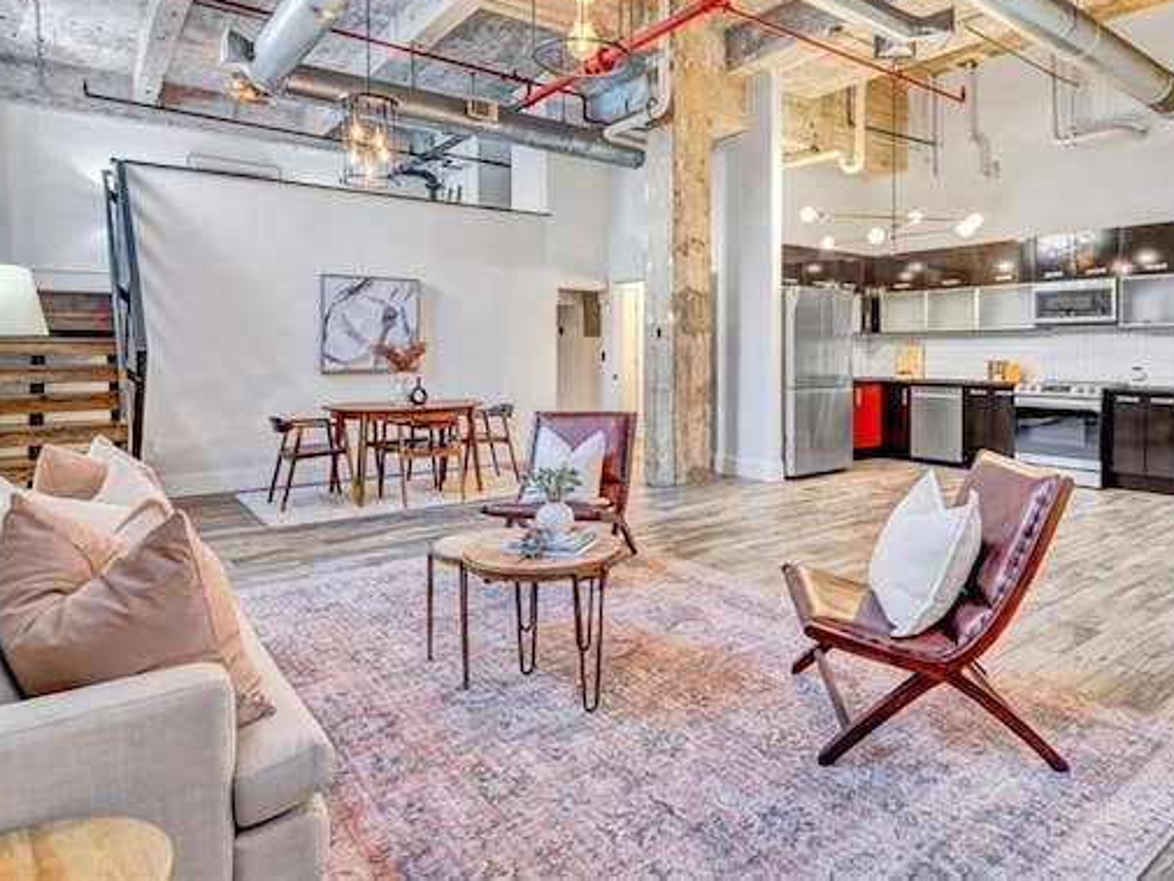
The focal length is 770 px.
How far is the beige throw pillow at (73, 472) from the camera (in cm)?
245.7
